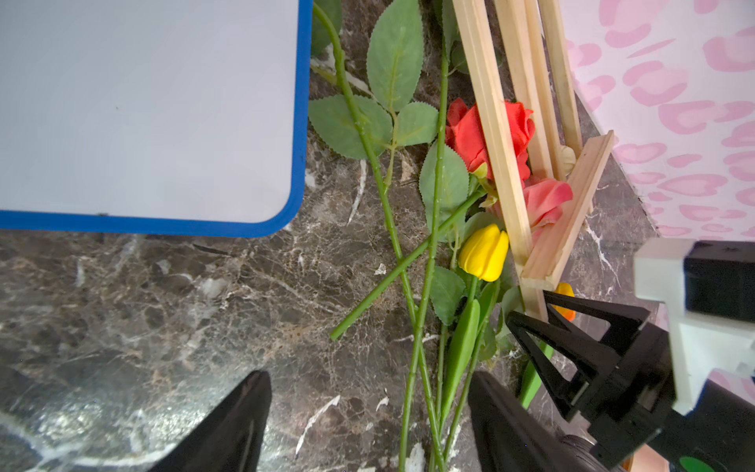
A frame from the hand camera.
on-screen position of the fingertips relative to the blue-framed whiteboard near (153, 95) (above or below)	Below.
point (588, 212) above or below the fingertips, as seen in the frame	Above.
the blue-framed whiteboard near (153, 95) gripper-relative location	Left: 7.8 centimetres, up: 8.7 centimetres and forward: 4.5 centimetres.
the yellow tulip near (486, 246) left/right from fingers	Right: 9.5 centimetres.
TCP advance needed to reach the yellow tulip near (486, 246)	12.6 centimetres.
